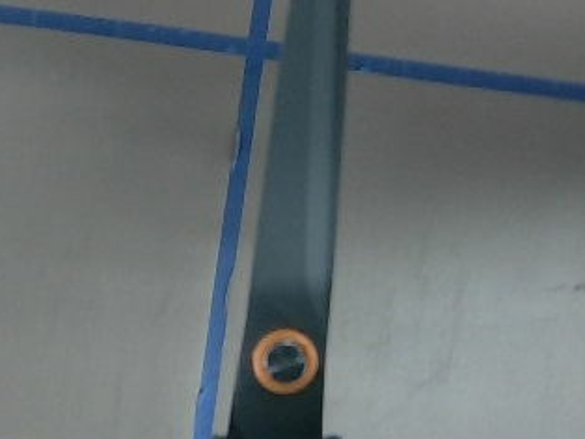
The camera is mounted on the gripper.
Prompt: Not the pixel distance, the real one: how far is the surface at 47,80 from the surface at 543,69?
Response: 10.5 in

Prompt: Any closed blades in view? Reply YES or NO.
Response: YES

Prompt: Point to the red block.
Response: There isn't a red block in this view.

